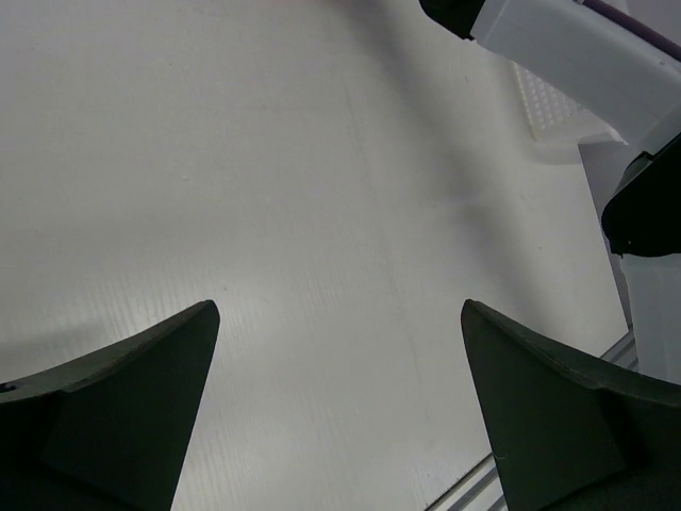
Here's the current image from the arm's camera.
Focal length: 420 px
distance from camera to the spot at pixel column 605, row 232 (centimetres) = 35
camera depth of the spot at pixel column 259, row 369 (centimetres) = 29
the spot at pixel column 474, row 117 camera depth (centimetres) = 51
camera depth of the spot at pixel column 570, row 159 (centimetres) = 66
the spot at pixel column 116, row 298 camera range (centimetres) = 24
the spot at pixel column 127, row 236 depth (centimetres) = 25
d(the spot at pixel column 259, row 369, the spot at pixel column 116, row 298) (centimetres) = 10
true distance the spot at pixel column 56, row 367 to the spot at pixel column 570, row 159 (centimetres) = 74
